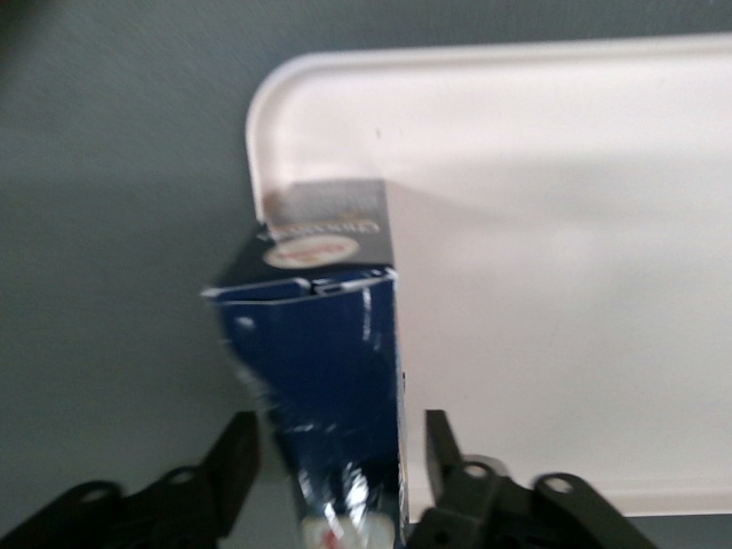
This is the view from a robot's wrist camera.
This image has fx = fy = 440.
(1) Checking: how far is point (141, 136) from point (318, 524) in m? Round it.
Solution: 0.18
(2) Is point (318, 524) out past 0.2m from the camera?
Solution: No
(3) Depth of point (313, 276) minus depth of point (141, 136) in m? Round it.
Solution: -0.10
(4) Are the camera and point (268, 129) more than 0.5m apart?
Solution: No
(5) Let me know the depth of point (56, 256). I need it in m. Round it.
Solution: 0.23
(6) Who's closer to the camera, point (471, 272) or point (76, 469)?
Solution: point (471, 272)
